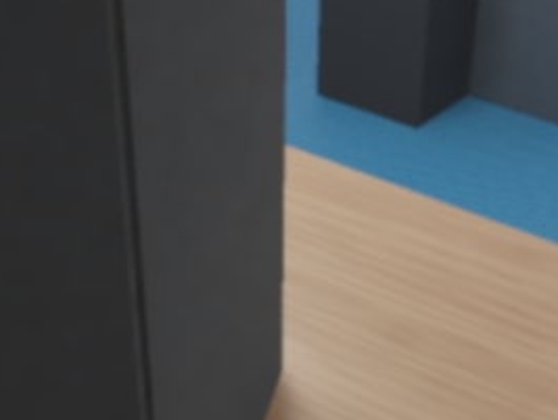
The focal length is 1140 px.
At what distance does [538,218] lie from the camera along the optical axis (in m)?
2.307

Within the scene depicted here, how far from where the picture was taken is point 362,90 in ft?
8.839

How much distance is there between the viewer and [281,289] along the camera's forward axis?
31.29 inches

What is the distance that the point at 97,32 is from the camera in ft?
1.367
